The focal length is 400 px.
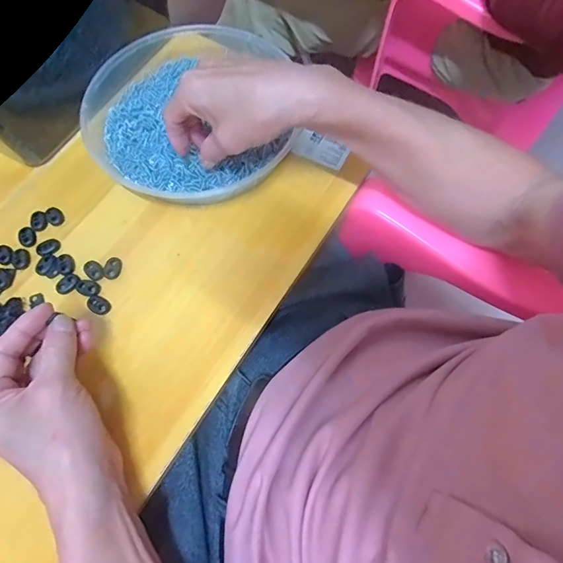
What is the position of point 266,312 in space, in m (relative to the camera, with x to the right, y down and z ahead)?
(-0.014, 0.029, 0.376)

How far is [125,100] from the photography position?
45.0 cm

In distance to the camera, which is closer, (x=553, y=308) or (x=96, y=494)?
(x=96, y=494)

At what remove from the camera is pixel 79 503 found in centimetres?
24.9

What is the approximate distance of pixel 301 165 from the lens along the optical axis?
0.426 meters

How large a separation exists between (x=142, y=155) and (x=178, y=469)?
0.985 ft

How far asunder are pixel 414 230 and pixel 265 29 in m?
0.598

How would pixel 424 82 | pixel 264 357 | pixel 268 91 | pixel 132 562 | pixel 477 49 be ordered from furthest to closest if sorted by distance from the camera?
pixel 424 82 > pixel 477 49 > pixel 264 357 > pixel 268 91 > pixel 132 562

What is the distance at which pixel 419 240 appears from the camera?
40.0cm

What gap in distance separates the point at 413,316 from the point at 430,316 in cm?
1.4

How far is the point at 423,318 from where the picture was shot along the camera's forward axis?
1.064ft

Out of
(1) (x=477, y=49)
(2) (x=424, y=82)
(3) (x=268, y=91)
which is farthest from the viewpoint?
(2) (x=424, y=82)

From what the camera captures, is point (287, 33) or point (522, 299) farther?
point (287, 33)

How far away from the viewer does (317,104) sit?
296mm

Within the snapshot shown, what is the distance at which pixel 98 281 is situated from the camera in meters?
0.378

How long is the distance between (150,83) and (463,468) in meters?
0.482

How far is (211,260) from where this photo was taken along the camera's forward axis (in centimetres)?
39.4

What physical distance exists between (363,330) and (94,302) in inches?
9.66

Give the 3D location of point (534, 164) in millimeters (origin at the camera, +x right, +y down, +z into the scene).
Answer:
(211, -98, 332)

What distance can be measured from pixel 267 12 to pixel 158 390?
0.719m

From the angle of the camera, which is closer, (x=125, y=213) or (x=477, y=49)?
(x=125, y=213)

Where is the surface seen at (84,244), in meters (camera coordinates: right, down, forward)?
(-0.195, -0.036, 0.393)

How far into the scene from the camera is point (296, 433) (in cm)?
28.9
